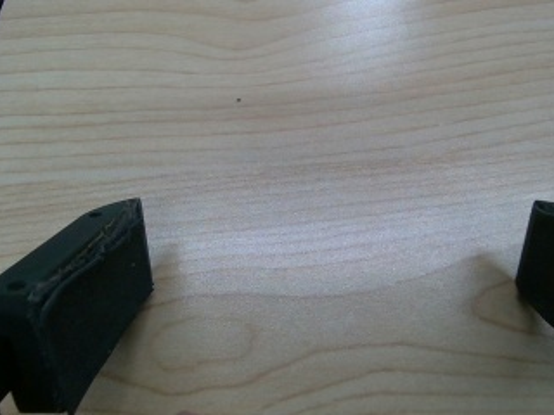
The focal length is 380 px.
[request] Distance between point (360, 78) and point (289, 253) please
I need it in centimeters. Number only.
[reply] 6.4
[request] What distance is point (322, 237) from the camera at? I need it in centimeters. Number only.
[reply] 9.9
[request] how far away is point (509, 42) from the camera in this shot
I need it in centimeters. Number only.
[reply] 12.5
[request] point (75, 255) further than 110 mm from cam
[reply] No.
